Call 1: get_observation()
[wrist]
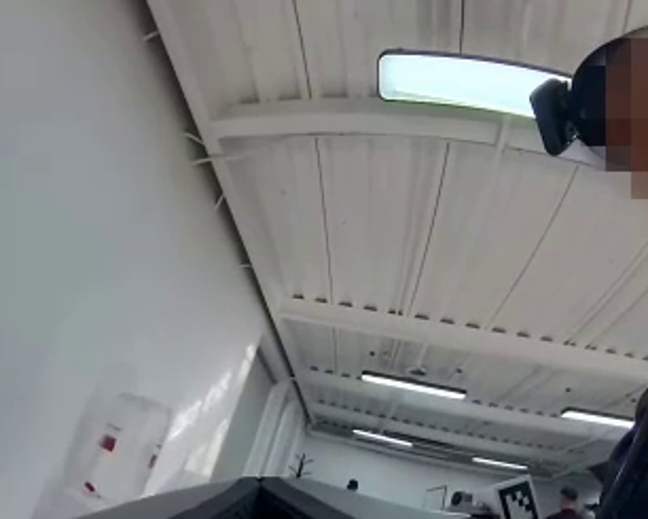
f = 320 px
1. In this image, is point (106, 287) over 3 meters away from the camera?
No
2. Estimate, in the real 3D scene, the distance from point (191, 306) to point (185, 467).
About 1.29 meters
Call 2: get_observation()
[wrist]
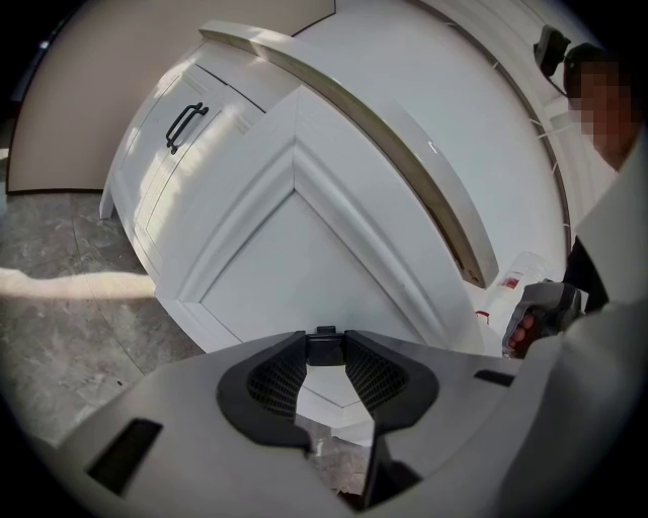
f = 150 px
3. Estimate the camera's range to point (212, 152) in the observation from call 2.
About 0.22 meters
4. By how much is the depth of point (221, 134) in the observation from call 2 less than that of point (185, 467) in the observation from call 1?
1.73 meters
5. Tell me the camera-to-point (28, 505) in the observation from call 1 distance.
About 0.71 meters
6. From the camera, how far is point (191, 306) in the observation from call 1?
About 2.01 meters
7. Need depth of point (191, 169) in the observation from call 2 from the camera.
About 0.23 meters
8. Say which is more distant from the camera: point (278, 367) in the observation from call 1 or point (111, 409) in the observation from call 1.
Point (278, 367) in the observation from call 1
